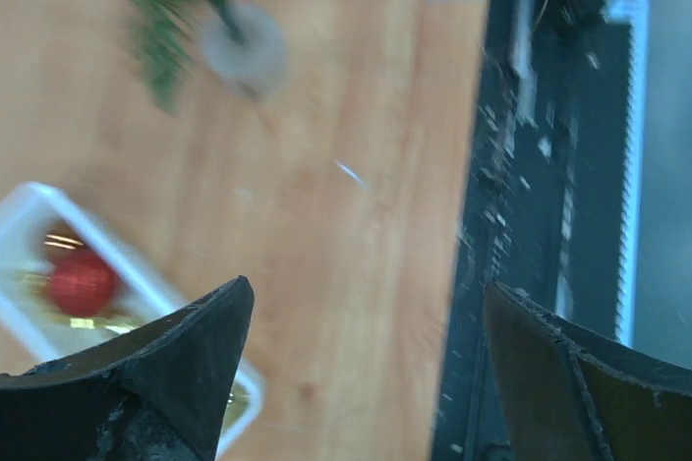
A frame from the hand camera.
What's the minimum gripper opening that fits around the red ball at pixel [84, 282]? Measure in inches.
About 2.0 in.

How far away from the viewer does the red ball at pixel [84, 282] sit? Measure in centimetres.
About 33.5 cm.

